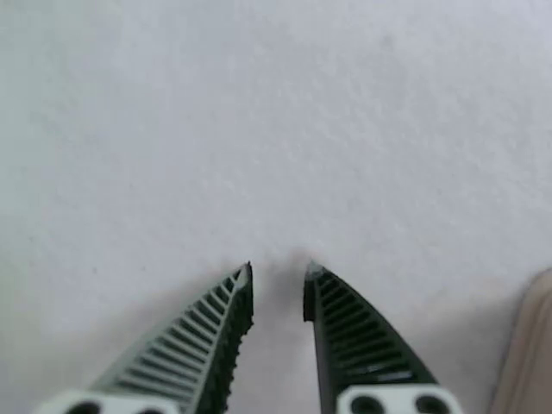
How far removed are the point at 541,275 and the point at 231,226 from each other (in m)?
0.098

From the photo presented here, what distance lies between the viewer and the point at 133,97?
0.416 feet

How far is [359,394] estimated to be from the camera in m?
0.076

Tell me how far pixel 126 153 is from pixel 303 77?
62 millimetres

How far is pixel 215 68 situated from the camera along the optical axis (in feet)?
0.409

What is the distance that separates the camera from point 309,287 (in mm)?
122

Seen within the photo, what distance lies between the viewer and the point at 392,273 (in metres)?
0.126

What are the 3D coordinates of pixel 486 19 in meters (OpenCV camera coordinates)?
(0.067, -0.055, 0.119)

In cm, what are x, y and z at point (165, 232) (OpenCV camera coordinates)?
(-3.4, 1.0, 12.9)

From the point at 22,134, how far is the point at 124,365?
86 mm

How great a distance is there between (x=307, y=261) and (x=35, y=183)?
93mm

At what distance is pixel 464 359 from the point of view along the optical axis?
0.419 ft

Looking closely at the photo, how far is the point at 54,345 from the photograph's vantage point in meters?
0.134

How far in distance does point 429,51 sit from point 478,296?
0.257ft

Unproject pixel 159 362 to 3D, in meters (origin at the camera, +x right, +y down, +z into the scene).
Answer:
(-0.024, 0.036, 0.089)

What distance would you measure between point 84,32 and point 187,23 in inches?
1.31

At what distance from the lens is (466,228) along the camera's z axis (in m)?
0.124

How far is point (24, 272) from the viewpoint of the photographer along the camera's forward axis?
133 millimetres
